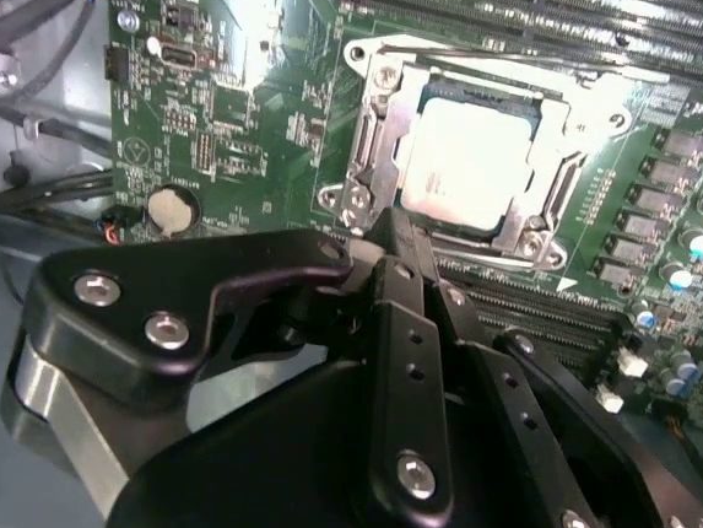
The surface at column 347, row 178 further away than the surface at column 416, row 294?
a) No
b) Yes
b

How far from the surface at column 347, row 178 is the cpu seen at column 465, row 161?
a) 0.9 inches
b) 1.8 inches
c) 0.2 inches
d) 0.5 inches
b

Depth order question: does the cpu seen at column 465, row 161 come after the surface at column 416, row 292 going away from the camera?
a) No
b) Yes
b

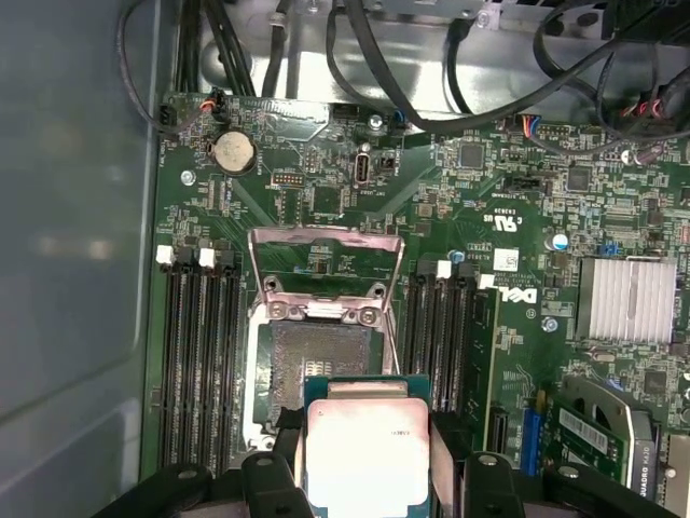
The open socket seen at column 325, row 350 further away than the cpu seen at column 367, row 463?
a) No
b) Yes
b

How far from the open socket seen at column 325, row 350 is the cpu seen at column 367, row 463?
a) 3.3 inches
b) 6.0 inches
a

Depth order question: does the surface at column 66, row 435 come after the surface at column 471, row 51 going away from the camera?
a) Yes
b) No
b

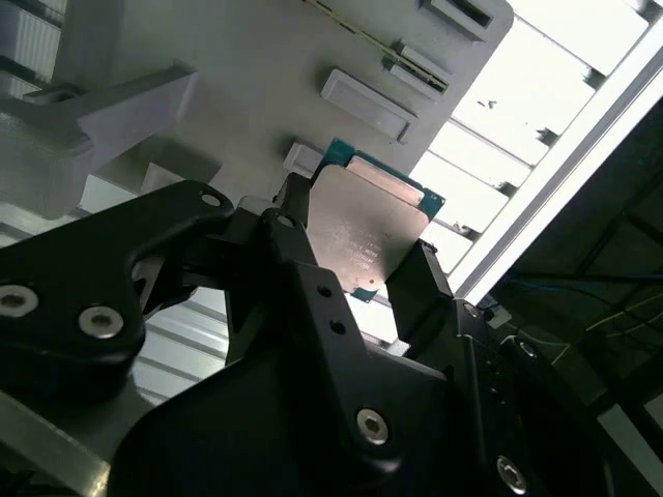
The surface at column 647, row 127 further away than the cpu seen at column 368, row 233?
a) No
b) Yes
b

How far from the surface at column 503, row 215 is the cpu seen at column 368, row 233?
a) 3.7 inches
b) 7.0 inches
b

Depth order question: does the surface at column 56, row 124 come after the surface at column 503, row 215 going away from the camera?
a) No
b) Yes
a

